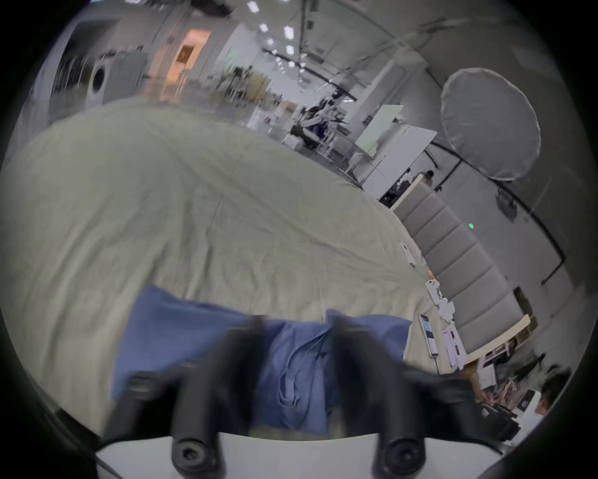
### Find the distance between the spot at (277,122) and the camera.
Close to 139.6 in.

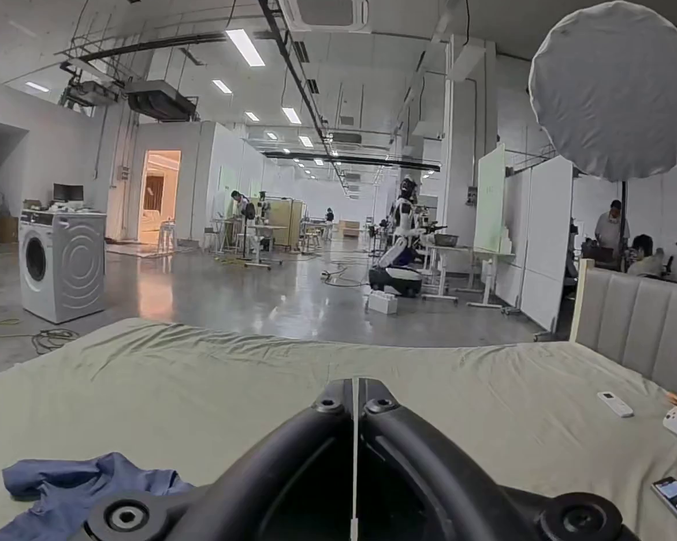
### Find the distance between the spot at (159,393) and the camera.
Close to 28.5 in.

